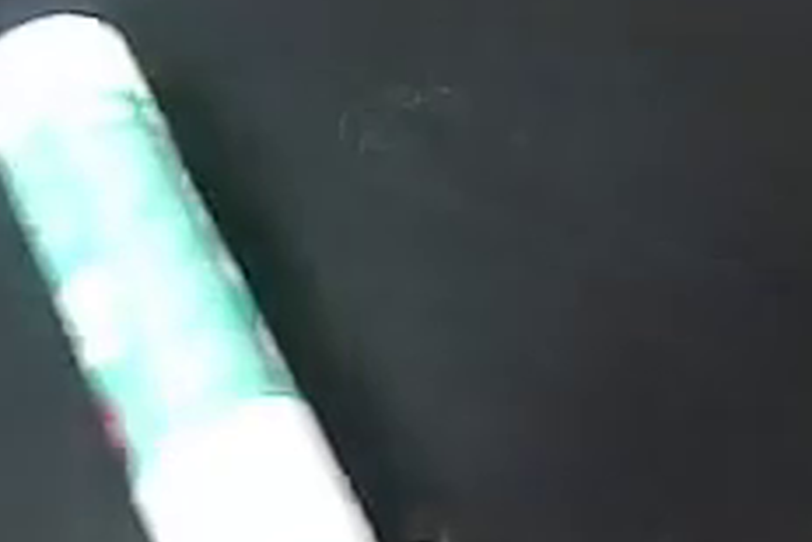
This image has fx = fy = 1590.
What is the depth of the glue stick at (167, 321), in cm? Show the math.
True span ~ 2.0 cm
Edge pixels: (78, 363), (247, 285)
Span in pixels = sqrt((247 - 78)**2 + (363 - 285)**2) = 186 px
Depth = focal length * true span / span in pixels = 1590 * 2.0 / 186 = 17.1 cm
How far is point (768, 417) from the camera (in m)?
0.178
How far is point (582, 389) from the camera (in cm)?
18.3
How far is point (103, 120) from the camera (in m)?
0.184
